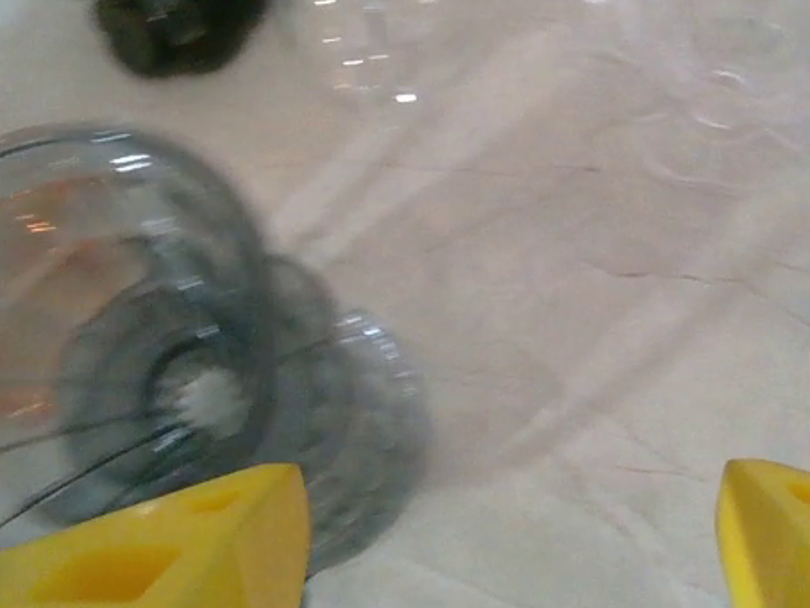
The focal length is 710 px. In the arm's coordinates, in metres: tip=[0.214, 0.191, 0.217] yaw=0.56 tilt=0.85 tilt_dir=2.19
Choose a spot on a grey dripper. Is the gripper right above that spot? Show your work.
Grey dripper: at (95, 322)
Going straight down, the gripper lands at: (542, 513)
Offset right in the picture ≈ -0.116 m
Offset up in the picture ≈ 0.047 m
Picture right, in the arm's axes = (cos(yaw), sin(yaw)) = (cos(0.56), sin(0.56)) = (0.847, 0.531)
Picture up, in the arm's axes = (-sin(yaw), cos(yaw)) = (-0.531, 0.847)
Move = offset right × picture right + offset up × picture up = -0.116 × (0.847, 0.531) + 0.047 × (-0.531, 0.847) = (-0.123, -0.022) m
Target = tip + move = (0.214, 0.191) + (-0.123, -0.022) = (0.091, 0.169) m
Distance to move = √((-0.123)² + (-0.022)²) = 0.125 m
Lined up (within 0.02 m)? 0.125 ≥ 0.02, so no
